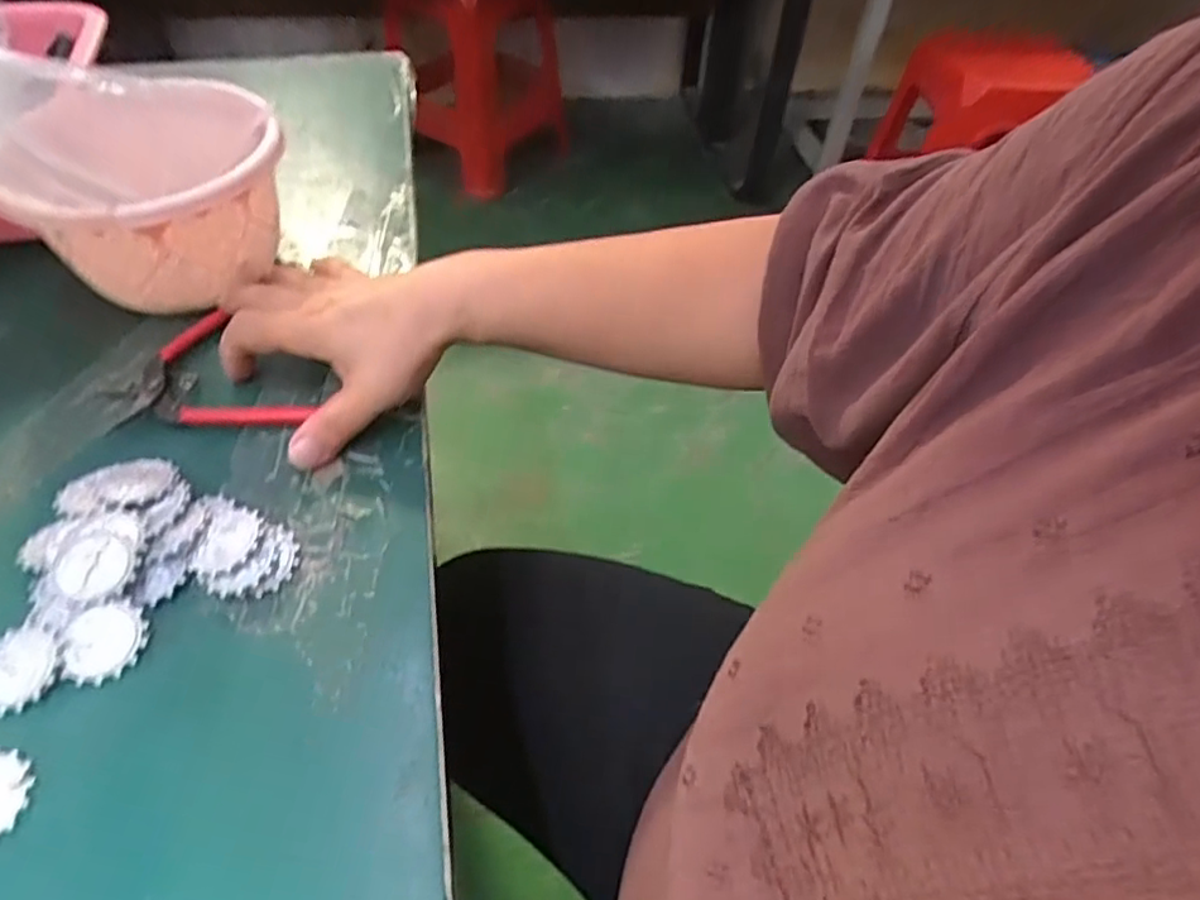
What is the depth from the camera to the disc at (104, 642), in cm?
29.4
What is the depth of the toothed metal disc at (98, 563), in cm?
30.6
